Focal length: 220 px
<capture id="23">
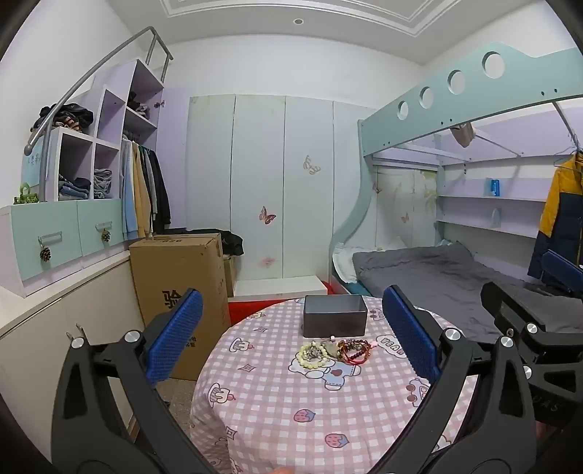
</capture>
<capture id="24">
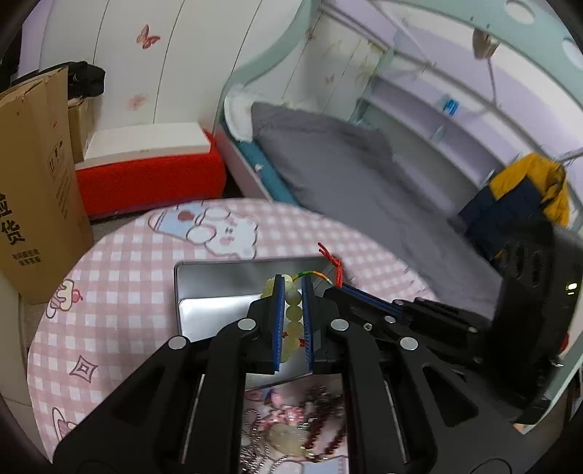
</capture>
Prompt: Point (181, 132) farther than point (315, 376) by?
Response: About 81 centimeters

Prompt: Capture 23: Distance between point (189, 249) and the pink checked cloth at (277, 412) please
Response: About 81 centimeters

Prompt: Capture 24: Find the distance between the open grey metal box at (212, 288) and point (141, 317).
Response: About 7 centimeters

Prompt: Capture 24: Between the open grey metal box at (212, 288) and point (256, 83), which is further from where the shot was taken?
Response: Point (256, 83)

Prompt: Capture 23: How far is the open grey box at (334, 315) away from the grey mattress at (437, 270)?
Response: About 122 centimeters

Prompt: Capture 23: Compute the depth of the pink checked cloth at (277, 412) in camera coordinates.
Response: About 25 centimeters

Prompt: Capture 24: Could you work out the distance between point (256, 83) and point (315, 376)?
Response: About 137 centimeters

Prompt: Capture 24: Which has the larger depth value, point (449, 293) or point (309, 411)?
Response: Point (449, 293)

